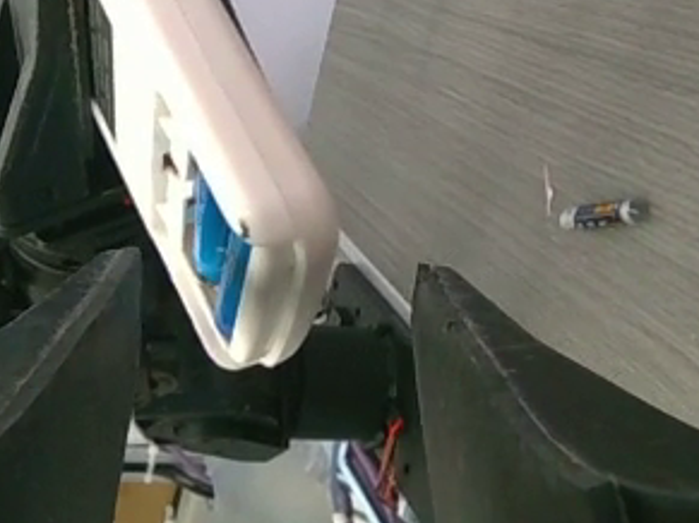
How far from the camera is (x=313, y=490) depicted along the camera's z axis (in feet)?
2.071

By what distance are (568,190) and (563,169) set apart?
0.011 metres

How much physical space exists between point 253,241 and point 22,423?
0.164 feet

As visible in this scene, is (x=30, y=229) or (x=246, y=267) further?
(x=30, y=229)

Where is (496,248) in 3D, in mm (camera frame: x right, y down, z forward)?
(69, -7, 458)

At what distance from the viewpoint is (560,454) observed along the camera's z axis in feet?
0.250

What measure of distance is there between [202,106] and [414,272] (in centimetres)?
40.7

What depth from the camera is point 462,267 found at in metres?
0.485

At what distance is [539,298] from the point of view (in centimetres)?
42.4

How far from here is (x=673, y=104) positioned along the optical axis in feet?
1.160

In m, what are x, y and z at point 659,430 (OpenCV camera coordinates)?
(0.027, 0.014, 0.085)

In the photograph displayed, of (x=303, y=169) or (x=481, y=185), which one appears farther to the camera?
(x=481, y=185)

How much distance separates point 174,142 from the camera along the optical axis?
14.4 centimetres

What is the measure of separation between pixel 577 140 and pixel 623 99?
3.2cm

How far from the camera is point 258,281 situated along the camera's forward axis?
13.4 centimetres

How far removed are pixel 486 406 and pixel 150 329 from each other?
10.76 inches

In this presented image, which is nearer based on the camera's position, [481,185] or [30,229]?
[30,229]

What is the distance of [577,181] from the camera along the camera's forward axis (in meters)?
0.404

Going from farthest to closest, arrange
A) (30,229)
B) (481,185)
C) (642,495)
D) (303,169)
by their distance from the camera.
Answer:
(481,185), (30,229), (303,169), (642,495)

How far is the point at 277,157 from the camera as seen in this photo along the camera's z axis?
13.0cm

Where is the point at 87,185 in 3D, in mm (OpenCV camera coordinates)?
(-59, -17, 209)

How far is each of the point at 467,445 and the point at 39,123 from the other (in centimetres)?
12.1

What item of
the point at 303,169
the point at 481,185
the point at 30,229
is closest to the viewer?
the point at 303,169
